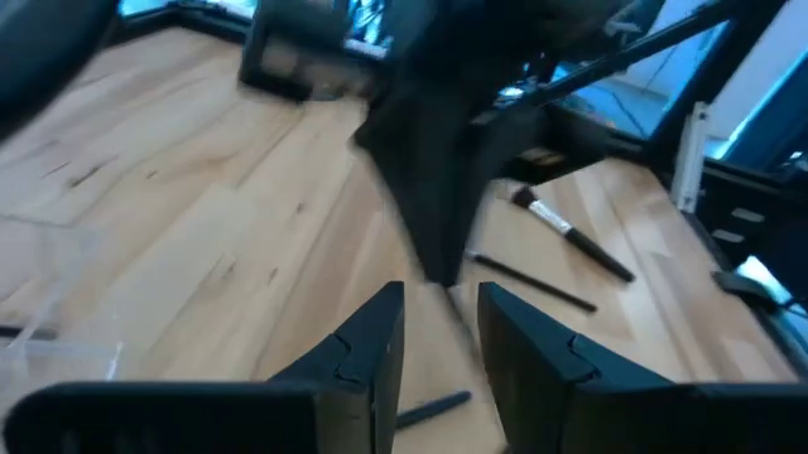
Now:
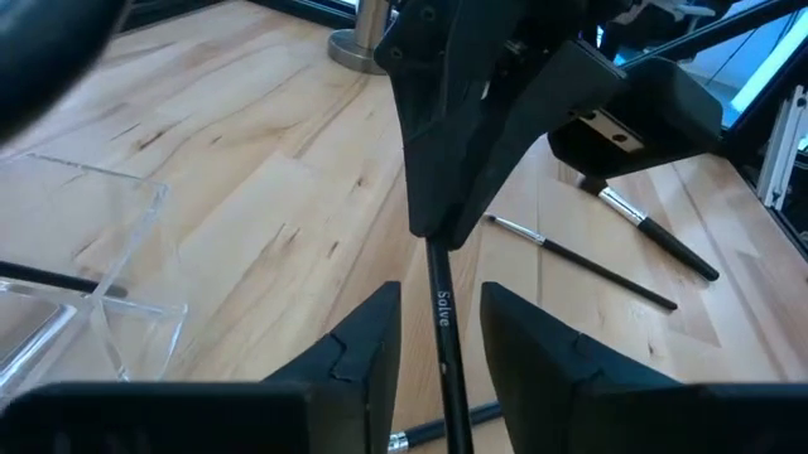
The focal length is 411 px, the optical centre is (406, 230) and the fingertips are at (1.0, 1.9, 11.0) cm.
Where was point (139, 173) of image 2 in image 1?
[70, 214]
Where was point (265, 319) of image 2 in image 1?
[204, 350]
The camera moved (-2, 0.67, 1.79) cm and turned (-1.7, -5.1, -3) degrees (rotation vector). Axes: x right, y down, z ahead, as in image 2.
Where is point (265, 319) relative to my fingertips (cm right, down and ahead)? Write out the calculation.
In image 1: (204, 350)
Lens distortion: small, but there's too little parallax to triangulate reliably
Estimated depth ≈ 22.1 cm
Right of the camera = (x − centre x) × depth / focal length = (265 − 406) × 22.1 / 411 = -7.6 cm
Down from the camera = (y − centre y) × depth / focal length = (319 − 230) × 22.1 / 411 = 4.8 cm
From the fingertips = (right, down, depth) − fingertips = (-7.6, 4.8, 22.1) − (1.0, 1.9, 11.0) = (-8.6, 2.9, 11.1) cm
Between the fingers? no
